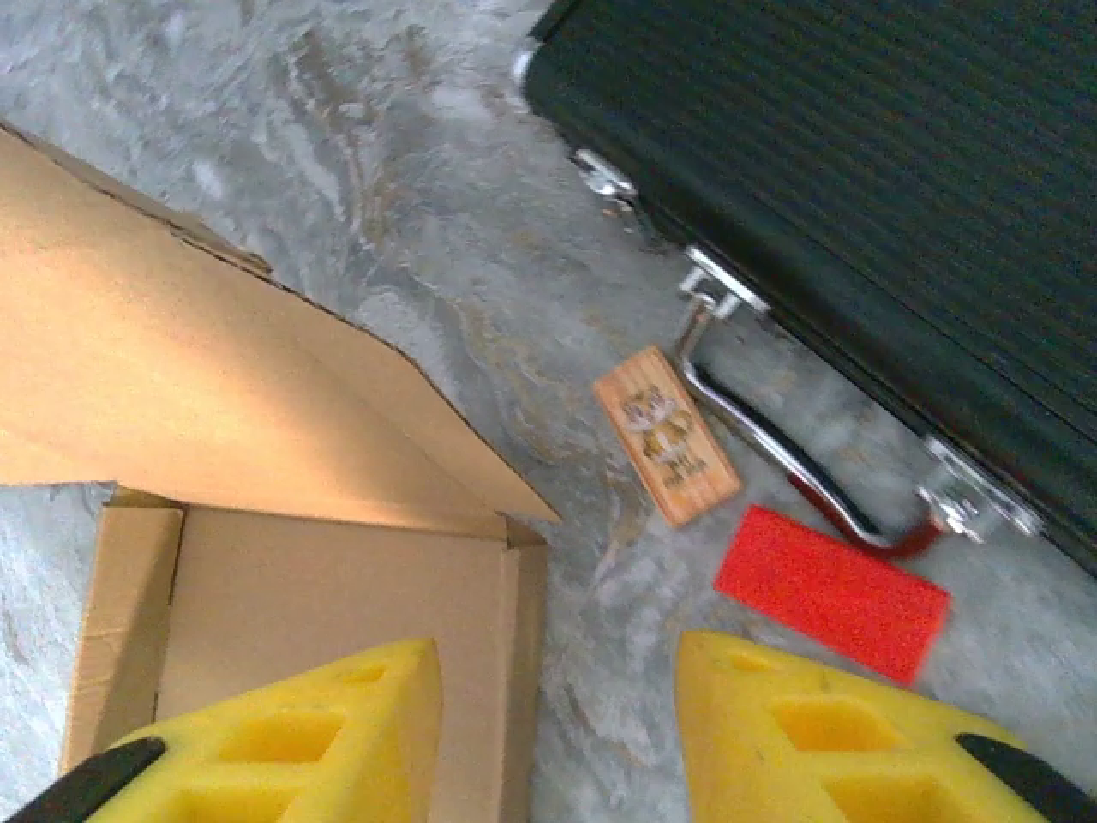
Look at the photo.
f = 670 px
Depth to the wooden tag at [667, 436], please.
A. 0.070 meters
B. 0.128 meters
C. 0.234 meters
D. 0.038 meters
C. 0.234 meters
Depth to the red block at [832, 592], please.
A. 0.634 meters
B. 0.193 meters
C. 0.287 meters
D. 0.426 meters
B. 0.193 meters
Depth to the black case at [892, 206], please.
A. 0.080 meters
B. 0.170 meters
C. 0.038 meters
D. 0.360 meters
B. 0.170 meters
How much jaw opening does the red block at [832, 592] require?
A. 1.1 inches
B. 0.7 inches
A. 1.1 inches
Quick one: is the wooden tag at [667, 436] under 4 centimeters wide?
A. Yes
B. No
A. Yes
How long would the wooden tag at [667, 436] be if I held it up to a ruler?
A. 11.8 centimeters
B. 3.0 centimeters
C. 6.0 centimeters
C. 6.0 centimeters
